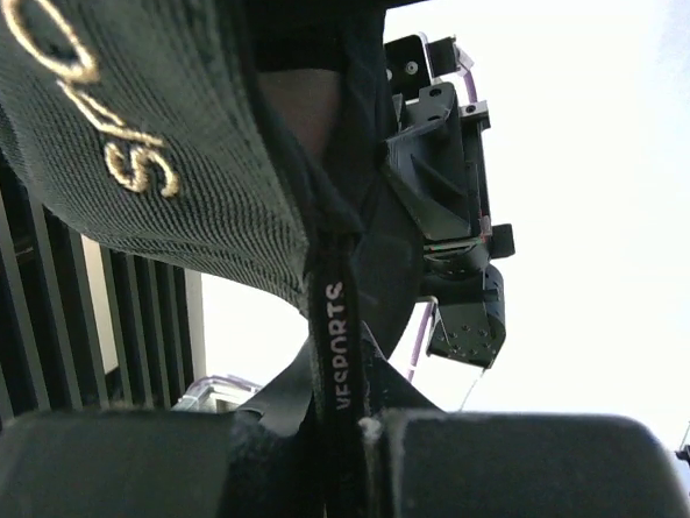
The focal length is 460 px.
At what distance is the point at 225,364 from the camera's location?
1.026 metres

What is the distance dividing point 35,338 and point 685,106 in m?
2.649

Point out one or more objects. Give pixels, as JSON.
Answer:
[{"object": "hat", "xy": [120, 129]}]

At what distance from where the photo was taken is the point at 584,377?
0.794 m

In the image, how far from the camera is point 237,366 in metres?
1.016

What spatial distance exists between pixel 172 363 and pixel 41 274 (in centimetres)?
101.4

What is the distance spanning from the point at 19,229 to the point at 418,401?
2617mm

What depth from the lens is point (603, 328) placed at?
0.755 metres

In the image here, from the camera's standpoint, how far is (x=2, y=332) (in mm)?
2077

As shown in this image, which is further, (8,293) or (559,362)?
(8,293)

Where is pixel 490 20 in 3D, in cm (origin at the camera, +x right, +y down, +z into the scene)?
(20.7, -34.0, 64.6)

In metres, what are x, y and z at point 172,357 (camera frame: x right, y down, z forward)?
(-1.097, 0.630, 2.886)

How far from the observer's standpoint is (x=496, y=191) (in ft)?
2.384

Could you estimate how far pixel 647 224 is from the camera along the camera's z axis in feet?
2.234

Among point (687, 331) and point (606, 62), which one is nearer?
point (606, 62)

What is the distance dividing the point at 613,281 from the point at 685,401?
253mm

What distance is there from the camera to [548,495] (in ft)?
0.099

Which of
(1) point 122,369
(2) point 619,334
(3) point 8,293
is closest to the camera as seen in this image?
(2) point 619,334
